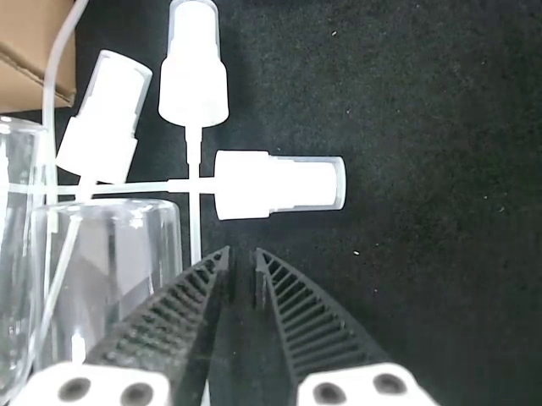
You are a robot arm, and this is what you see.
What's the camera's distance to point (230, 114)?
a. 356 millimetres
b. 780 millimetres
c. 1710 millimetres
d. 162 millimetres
d
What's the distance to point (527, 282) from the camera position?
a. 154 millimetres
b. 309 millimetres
a
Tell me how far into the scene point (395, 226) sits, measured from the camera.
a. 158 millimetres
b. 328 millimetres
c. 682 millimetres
a
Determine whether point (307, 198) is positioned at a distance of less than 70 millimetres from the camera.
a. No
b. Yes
a
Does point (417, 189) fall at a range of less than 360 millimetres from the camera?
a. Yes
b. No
a
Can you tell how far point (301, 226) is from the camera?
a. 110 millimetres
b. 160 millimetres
b
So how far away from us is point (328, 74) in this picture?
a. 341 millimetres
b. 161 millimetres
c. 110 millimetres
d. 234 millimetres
b
